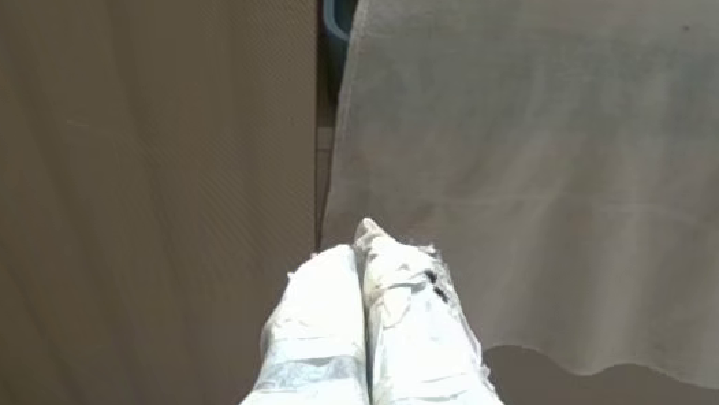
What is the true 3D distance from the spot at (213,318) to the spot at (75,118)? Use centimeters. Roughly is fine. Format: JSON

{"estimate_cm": 17}

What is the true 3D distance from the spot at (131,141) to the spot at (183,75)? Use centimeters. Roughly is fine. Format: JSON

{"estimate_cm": 5}

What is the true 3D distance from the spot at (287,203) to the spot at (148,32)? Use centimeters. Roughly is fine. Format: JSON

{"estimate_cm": 12}

